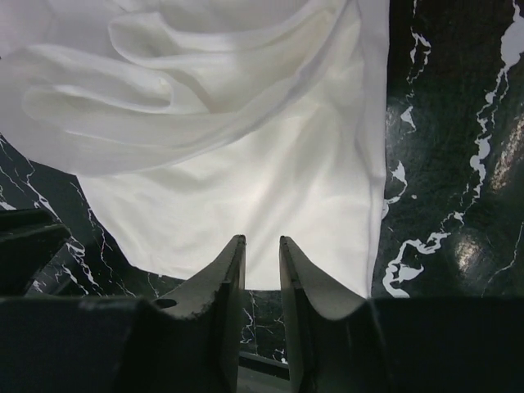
* **remaining end effector advance to the white cloth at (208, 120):** 6.2 cm
* **the white cloth L/R of the fingertips:** Left
